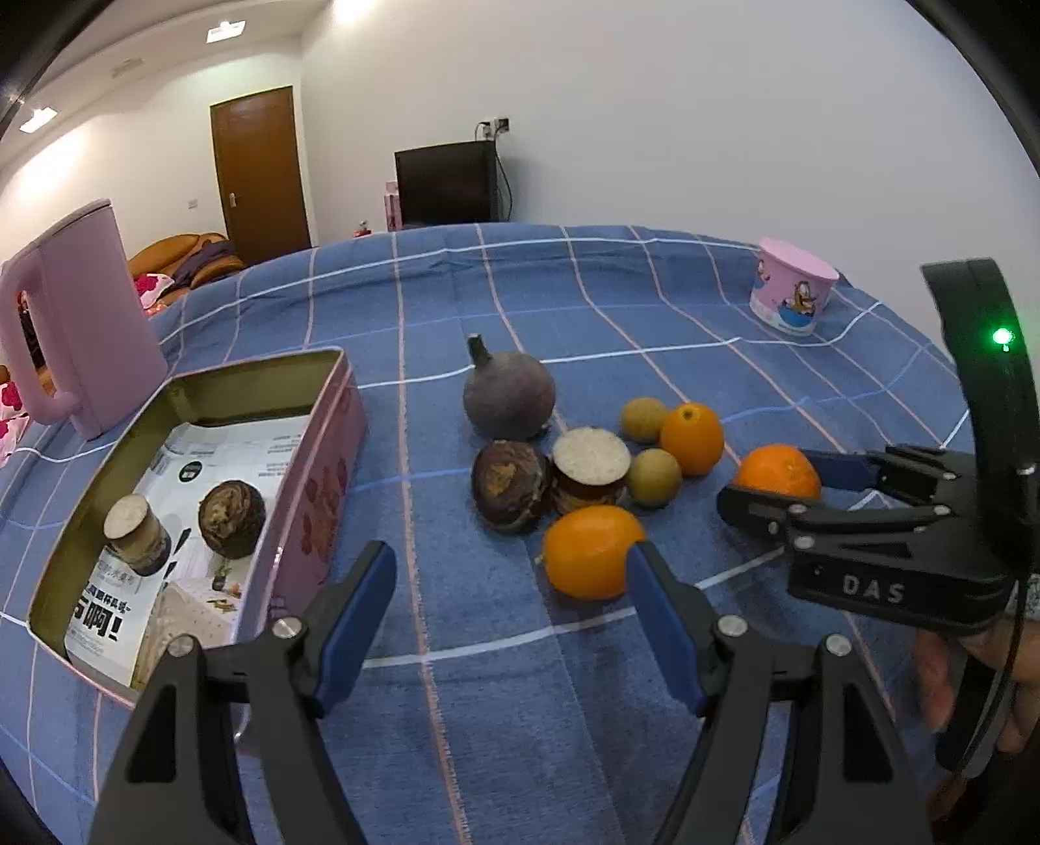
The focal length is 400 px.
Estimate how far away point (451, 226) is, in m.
0.38
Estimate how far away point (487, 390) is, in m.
0.19
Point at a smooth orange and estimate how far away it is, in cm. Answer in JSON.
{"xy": [586, 544], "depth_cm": 13.1}
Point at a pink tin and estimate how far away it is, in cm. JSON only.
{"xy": [792, 280], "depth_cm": 30.4}
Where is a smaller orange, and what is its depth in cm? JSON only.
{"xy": [691, 432], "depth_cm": 17.3}
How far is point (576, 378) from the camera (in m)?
0.26
